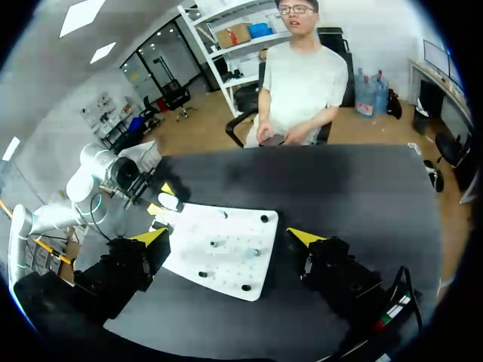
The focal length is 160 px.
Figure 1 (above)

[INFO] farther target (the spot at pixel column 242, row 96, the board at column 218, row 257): The spot at pixel column 242, row 96
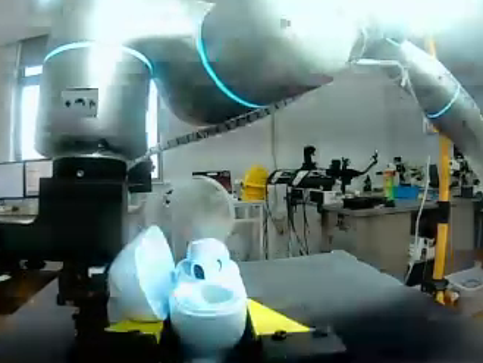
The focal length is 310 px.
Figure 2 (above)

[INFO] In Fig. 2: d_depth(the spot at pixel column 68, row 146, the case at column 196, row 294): 9.9 centimeters
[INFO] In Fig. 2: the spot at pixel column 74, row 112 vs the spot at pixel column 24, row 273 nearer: The spot at pixel column 74, row 112
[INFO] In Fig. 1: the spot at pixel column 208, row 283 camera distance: 22.6 centimeters
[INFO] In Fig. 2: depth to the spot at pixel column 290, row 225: 235.9 centimeters
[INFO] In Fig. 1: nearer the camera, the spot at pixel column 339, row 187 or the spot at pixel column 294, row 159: The spot at pixel column 339, row 187
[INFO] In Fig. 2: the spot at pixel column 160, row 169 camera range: 279.1 centimeters
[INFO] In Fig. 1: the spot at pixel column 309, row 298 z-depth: 16.0 centimeters
